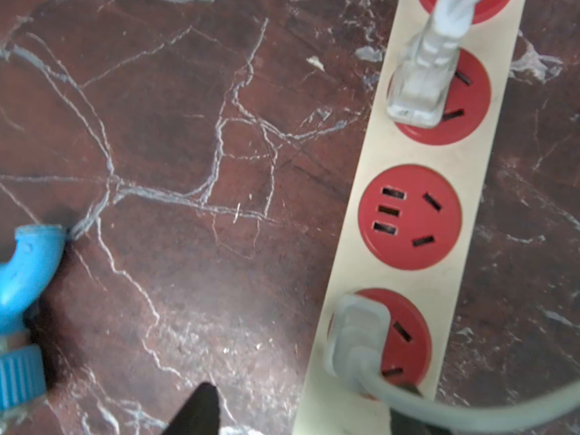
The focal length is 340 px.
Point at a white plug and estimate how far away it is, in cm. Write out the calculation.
Location: (431, 56)
Edge pixels: (405, 50), (456, 66)
Size in the image = sqrt((456 - 405)^2 + (66 - 50)^2) = 53 px
Real size ≈ 1.7 cm
Depth = focal length * real size / size in the image = 340 * 1.7 / 53 = 10.9 cm
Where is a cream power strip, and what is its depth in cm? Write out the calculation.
Location: (411, 212)
Edge pixels: (355, 178), (477, 207)
Size in the image = sqrt((477 - 355)^2 + (207 - 178)^2) = 125 px
Real size ≈ 4.6 cm
Depth = focal length * real size / size in the image = 340 * 4.6 / 125 = 12.5 cm
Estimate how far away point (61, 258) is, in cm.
17.7
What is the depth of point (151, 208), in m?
0.17
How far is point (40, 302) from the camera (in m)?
0.18
